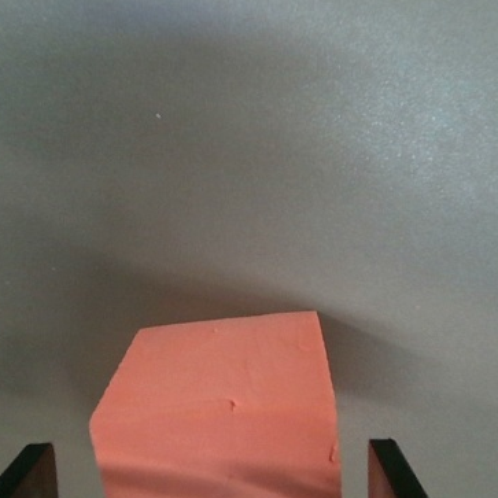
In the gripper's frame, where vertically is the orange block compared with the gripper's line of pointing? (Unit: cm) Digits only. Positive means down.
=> -2.2
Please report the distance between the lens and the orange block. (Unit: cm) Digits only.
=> 12.9
